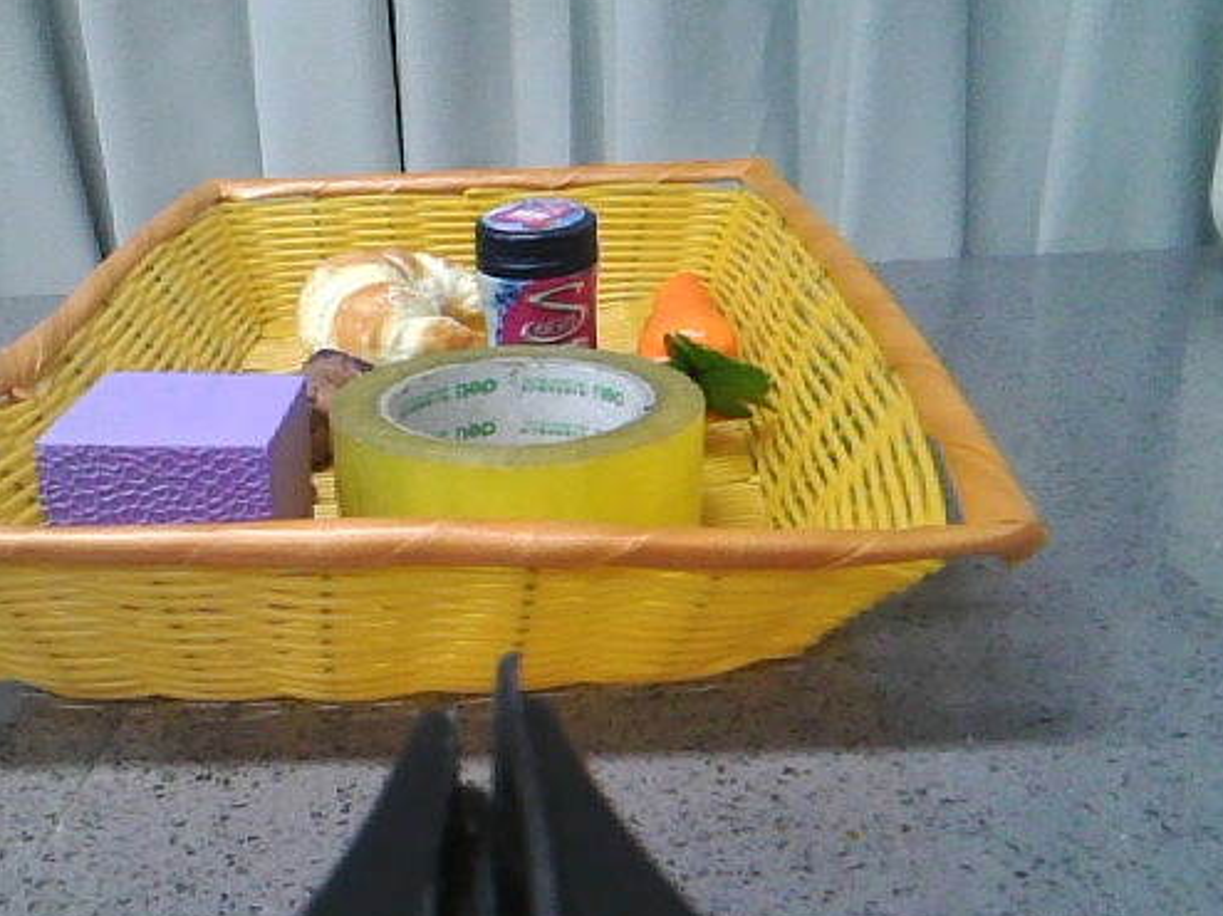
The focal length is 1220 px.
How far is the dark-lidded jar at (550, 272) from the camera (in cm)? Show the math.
Physical size: about 4.6 cm
Endpoints: (479, 272), (597, 272)
Size in pixels = 597 - 479 = 118 px
Distance = focal length * physical size / size in pixels = 1220 * 4.6 / 118 = 47.6 cm
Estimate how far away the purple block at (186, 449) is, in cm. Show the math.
Physical size: about 7.1 cm
Endpoints: (38, 449), (305, 449)
Size in pixels = 305 - 38 = 267 px
Distance = focal length * physical size / size in pixels = 1220 * 7.1 / 267 = 32.4 cm
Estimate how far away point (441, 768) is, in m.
0.098
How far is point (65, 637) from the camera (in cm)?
30.1
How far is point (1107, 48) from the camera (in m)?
0.685
